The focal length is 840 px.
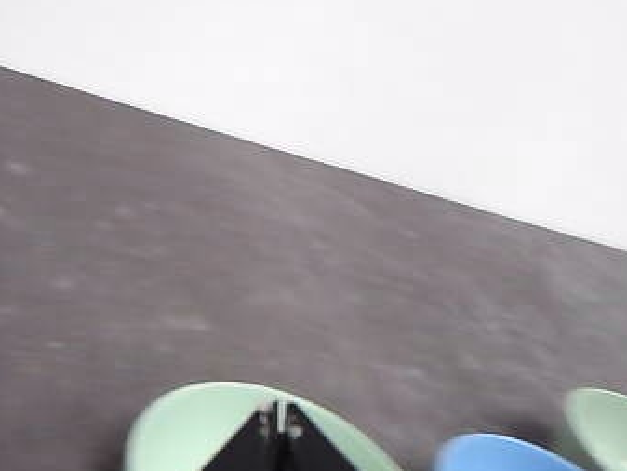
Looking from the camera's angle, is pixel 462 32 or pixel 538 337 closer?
pixel 538 337

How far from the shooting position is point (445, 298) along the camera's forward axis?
2.458 ft

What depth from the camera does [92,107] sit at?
774mm

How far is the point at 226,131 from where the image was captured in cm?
85.4

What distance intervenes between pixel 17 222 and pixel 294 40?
37.6 centimetres

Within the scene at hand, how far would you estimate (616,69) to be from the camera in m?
0.96

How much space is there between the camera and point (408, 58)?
0.88 meters

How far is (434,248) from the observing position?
85.2 cm

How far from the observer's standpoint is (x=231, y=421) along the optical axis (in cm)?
39.2

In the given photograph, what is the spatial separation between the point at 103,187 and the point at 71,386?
24.6cm

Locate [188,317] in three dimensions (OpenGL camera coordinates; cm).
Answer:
(-8.0, -5.3, -53.7)

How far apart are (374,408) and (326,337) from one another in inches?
2.76

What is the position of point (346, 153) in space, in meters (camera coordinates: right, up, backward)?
(0.036, 0.088, -0.911)

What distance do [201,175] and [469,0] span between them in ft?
1.09

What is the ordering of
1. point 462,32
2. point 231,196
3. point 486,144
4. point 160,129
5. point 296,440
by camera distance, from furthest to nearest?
point 486,144 > point 462,32 > point 160,129 > point 231,196 > point 296,440

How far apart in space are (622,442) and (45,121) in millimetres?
509

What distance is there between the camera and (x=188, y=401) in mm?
371

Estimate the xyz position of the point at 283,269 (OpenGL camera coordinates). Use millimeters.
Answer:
(-23, -26, -658)

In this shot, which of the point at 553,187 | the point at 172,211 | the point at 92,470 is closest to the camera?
the point at 92,470

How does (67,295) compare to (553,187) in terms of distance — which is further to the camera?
(553,187)

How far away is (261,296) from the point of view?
603 mm

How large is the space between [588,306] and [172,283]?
0.52 m
